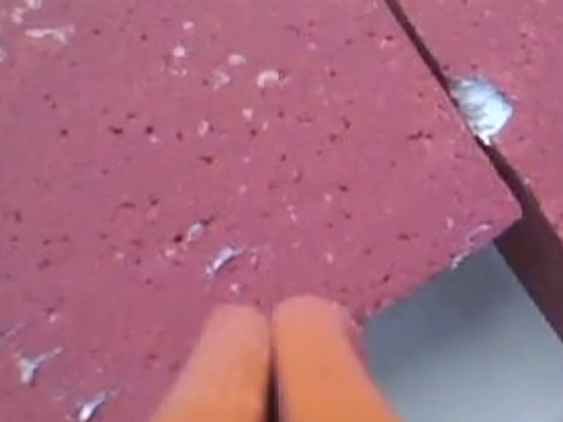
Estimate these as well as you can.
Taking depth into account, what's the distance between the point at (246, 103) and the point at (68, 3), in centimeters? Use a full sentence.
The distance from the point at (246, 103) to the point at (68, 3) is 3.8 cm.

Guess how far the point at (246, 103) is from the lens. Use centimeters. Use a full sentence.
Along the camera's viewing axis, the point at (246, 103) is 18.9 cm out.

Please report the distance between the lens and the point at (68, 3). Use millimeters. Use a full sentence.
From where the picture was taken, the point at (68, 3) is about 184 mm away.

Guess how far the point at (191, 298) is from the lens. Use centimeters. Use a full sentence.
In this image, the depth of the point at (191, 298) is roughly 18.8 cm.

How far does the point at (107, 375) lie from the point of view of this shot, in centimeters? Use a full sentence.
In camera coordinates, the point at (107, 375) has a depth of 18.7 cm.

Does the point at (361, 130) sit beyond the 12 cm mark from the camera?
yep

